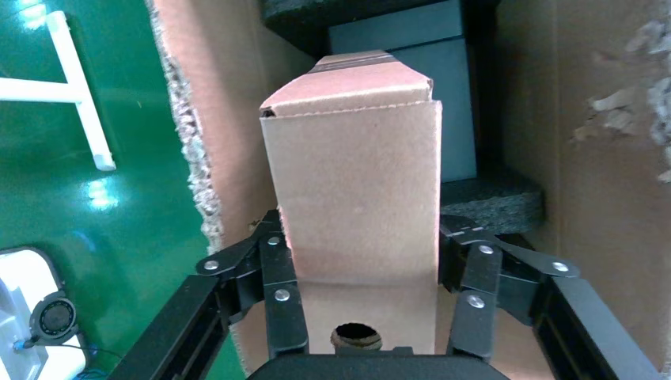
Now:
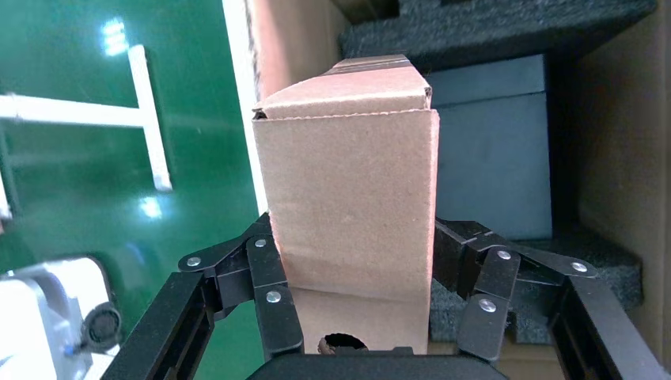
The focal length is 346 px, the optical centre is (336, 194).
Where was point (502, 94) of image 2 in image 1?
[425, 43]
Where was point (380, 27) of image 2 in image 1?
out of view
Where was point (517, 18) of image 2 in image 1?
out of view
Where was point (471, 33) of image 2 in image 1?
out of view
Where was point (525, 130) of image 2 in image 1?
[448, 77]
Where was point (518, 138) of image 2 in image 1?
[443, 85]
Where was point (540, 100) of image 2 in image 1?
[460, 46]
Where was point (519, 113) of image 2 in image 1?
[442, 61]
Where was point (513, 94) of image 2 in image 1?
[435, 43]
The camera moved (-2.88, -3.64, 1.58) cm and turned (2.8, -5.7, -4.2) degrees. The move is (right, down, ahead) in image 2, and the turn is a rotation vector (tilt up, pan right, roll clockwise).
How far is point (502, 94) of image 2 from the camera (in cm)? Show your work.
In image 1: (425, 43)
Lens distortion: small
Corrected for the turn = (425, 43) rotated by (-2.8, 5.7, 4.2) degrees = (471, 66)
Shift in x = 471 - 502 = -31 px
Pixels from centre = 471 - 336 = 135 px
Depth = (focal length × move right - pixels from centre × move ahead) / shift = (346 × (-2.88) - 135 × 1.58) / (-31) = (-996.48 - 213.3) / (-31) = -1209.78 / (-31) = 39.0 cm
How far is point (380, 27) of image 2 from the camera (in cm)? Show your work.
In image 1: out of view, so can't triangulate
Estimated depth ≈ 34.6 cm
